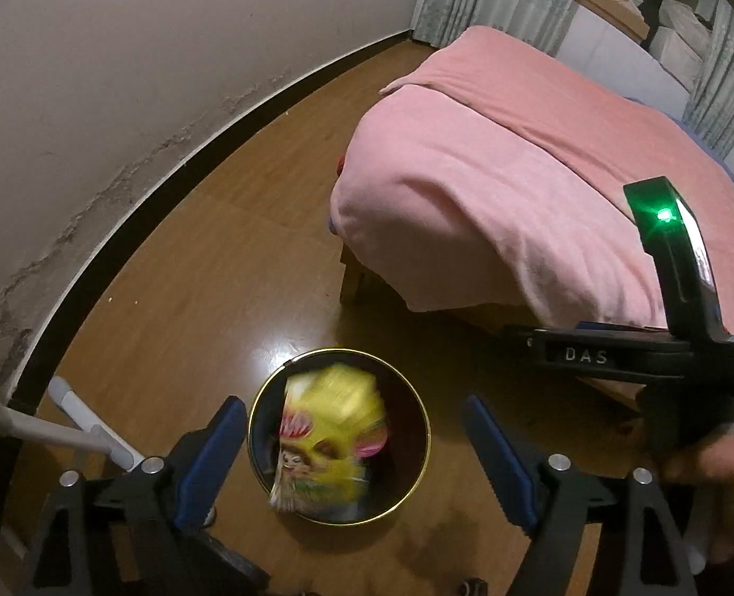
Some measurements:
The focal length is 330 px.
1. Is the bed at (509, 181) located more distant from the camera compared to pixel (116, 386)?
no
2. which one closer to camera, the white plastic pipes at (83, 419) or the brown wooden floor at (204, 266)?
white plastic pipes
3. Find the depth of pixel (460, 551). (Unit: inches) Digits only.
21.2
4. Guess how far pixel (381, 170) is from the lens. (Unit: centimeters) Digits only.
36.0
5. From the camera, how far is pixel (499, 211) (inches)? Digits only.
13.7
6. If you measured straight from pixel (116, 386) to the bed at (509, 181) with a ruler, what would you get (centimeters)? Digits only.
87.2
